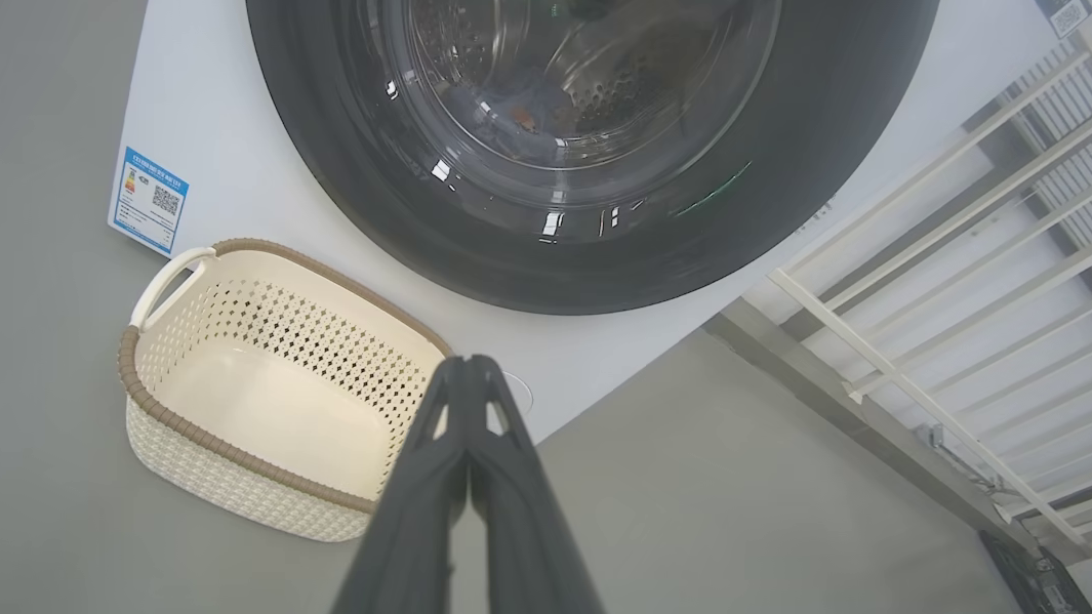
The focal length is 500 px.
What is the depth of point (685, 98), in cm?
39.6
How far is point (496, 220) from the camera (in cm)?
43.9
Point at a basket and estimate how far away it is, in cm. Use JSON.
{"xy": [274, 365], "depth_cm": 54.8}
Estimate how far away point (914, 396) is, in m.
1.458
